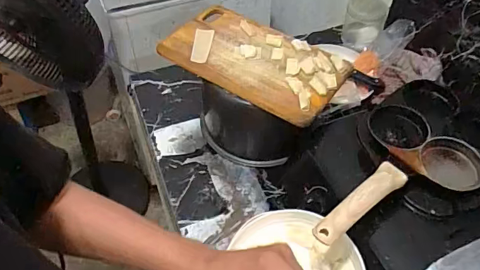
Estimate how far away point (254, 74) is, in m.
0.714
